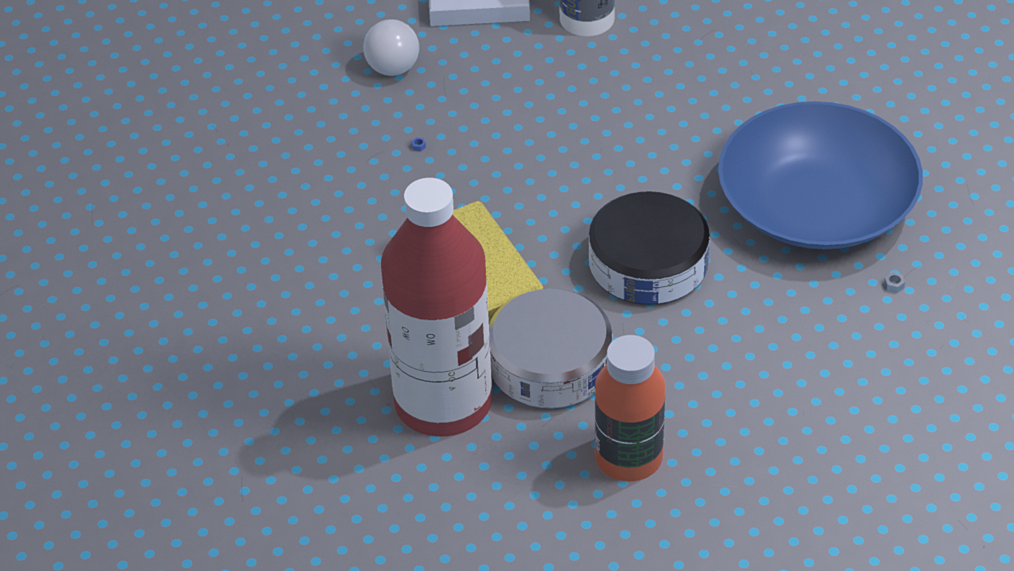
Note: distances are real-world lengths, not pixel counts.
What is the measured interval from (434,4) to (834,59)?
1.032 ft

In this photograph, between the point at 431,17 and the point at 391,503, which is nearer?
the point at 391,503

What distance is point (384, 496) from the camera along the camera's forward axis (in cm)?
156.5

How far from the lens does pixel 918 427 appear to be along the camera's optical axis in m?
1.592

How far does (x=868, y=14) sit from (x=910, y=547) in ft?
1.696

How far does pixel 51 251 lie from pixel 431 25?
0.359 meters

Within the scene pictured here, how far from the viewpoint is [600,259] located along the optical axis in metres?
1.661

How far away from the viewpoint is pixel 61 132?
1.808 meters

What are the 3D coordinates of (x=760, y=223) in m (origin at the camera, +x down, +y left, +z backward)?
(-0.044, -0.181, -1.705)

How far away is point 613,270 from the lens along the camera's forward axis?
5.430 ft

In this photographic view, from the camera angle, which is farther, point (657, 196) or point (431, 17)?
point (431, 17)

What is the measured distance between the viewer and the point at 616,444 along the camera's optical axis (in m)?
1.542

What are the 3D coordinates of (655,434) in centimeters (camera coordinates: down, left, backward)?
(9.6, -9.6, -154.2)

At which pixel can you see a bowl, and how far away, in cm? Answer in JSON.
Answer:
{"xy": [820, 174], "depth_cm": 175.0}

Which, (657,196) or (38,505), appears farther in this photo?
(657,196)

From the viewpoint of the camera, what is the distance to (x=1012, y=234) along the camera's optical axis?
171.0cm

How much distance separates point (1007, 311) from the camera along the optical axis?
1.660 meters

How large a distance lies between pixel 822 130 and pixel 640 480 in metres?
0.343
